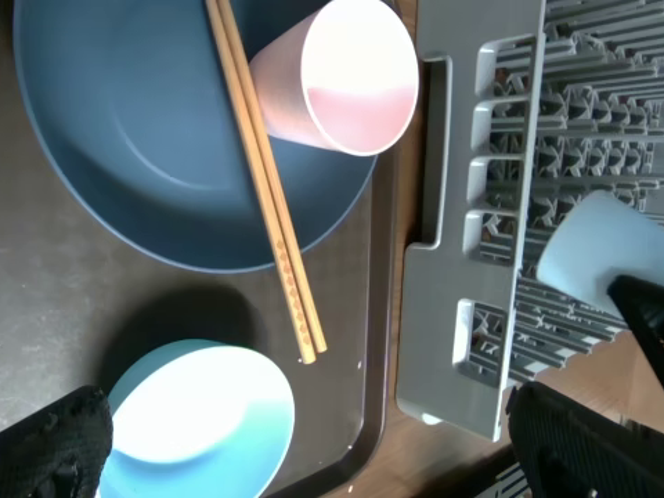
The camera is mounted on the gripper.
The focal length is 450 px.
Tell me the sideways distance I'd have to cover to line up with the light blue cup @ x=199, y=399.
A. 7.0 cm to the right
B. 7.0 cm to the left
=> B. 7.0 cm to the left
How much farther forward along the approach axis is the brown serving tray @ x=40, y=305 than the fingertips?
A. 7.0 cm
B. 13.0 cm
=> B. 13.0 cm
Calculate the gripper-frame translation, excluding approach, that aligns the gripper with the dark blue plate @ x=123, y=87.
A. 9.8 cm to the right, 4.5 cm up
B. 9.8 cm to the left, 4.5 cm down
C. 9.8 cm to the left, 4.5 cm up
D. 9.8 cm to the right, 4.5 cm down
=> C. 9.8 cm to the left, 4.5 cm up
How far is the pale pink cup @ x=335, y=74 from the tool's pointing line, up or down, in the wrist camera image?
A. 4.9 cm up
B. 4.9 cm down
=> A. 4.9 cm up
